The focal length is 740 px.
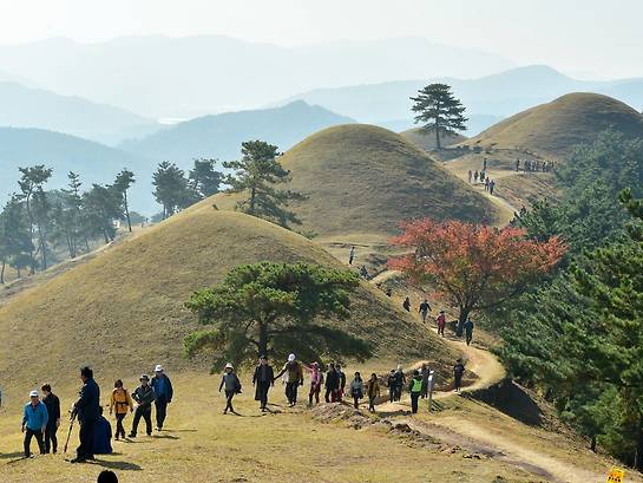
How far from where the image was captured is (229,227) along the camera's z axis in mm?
55610

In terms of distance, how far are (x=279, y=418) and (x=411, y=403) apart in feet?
24.7

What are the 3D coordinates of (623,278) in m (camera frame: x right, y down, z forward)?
(11.57, 1.40, 27.87)

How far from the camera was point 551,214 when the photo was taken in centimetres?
6678

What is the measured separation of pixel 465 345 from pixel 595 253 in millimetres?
20487

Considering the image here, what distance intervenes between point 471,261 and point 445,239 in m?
3.66

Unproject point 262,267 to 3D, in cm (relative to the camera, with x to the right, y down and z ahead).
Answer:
(-267, 118, 3340)

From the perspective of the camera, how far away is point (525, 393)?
42202 millimetres

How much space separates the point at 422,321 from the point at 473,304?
15.6ft

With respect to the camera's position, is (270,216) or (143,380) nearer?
(143,380)

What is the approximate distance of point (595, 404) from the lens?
3200 centimetres

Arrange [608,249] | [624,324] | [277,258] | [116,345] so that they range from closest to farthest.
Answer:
1. [624,324]
2. [608,249]
3. [116,345]
4. [277,258]

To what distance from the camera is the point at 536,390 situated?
1826 inches

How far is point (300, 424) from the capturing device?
85.4 ft

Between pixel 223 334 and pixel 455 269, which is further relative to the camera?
pixel 455 269

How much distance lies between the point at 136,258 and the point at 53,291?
235 inches

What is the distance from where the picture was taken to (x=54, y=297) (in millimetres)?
50214

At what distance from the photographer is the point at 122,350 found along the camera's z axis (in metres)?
41.6

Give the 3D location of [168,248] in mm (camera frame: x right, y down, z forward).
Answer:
(-11116, 515, 53658)

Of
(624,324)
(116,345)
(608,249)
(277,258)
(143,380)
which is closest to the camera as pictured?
(143,380)

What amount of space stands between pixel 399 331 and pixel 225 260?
1308cm

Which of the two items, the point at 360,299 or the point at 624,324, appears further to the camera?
the point at 360,299

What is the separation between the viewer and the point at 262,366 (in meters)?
27.3
